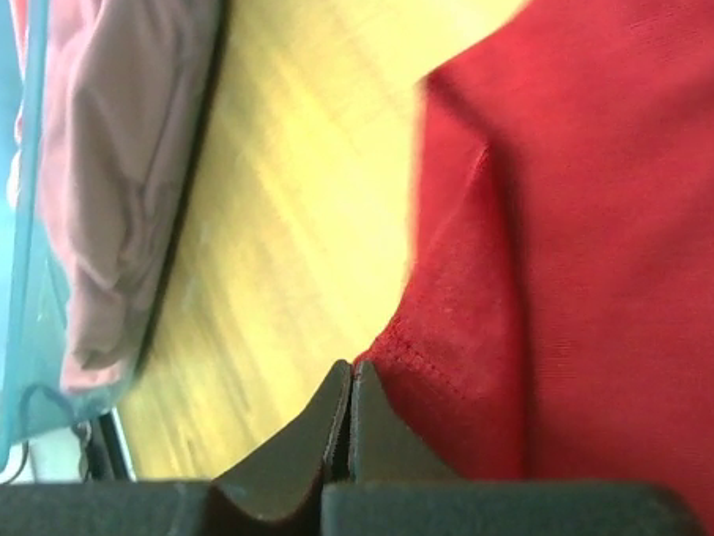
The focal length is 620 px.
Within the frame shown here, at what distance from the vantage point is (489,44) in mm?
142

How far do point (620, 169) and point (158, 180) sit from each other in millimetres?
211

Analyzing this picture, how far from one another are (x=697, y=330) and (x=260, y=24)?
19.2 cm

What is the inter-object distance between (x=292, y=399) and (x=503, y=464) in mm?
111

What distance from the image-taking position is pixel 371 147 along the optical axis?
0.185m

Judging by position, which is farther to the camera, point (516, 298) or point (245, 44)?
point (245, 44)

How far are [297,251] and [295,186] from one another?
2.3 cm

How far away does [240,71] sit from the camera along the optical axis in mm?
253

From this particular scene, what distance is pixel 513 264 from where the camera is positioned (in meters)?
0.137

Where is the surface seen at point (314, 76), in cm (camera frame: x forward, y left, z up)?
(20.9, 1.4, 6.3)

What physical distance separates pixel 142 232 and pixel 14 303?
61 millimetres

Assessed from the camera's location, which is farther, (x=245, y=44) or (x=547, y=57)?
(x=245, y=44)

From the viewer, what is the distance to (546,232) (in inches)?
5.13

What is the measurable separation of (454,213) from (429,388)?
0.040 meters

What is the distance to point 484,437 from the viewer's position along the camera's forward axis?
0.133 meters

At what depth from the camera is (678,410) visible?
109mm

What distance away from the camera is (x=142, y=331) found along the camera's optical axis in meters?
0.343

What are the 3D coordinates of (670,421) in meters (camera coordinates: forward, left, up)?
(0.111, -0.058, -0.028)

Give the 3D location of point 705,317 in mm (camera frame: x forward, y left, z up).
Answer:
(104, -60, -9)

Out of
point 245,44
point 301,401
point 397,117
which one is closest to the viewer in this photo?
point 397,117

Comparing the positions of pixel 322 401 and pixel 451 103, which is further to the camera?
pixel 451 103

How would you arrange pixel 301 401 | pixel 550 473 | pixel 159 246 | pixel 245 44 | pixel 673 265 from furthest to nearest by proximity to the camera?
pixel 159 246 > pixel 245 44 > pixel 301 401 > pixel 550 473 > pixel 673 265

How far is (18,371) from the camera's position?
294mm
